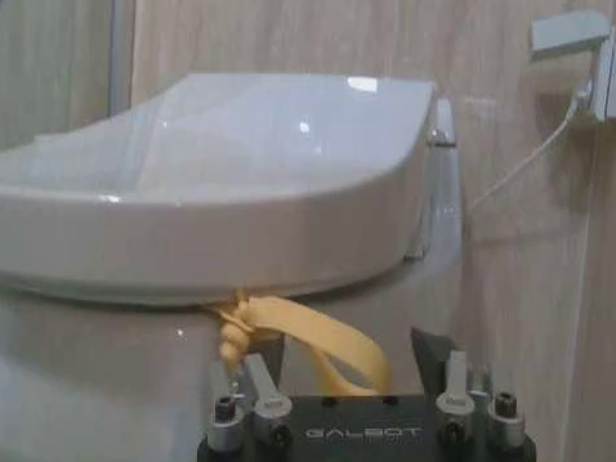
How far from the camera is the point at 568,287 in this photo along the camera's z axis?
67.8 centimetres

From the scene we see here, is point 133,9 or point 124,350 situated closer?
point 124,350

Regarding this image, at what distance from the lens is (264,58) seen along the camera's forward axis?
2.932ft

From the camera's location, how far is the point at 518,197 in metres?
0.705

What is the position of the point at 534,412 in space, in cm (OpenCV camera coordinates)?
(39.9, 24.0, 71.3)

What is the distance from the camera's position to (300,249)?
10.15 inches

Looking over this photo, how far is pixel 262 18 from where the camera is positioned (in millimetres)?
881

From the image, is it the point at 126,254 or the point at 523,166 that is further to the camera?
the point at 523,166

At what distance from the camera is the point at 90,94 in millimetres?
992

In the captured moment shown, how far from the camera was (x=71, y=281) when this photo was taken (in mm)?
227

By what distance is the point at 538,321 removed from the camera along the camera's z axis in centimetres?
69.7

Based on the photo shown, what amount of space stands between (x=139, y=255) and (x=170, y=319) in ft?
0.103

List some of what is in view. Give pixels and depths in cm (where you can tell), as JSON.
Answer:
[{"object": "toilet bowl", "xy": [74, 398]}, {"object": "strap", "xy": [306, 327], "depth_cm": 21.7}]

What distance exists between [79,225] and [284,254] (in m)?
0.109

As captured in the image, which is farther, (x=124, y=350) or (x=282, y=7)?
(x=282, y=7)

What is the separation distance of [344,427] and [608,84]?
64.2 cm

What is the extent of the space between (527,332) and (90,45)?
1027 millimetres

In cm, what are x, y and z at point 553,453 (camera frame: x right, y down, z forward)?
(42.5, 29.0, 69.7)
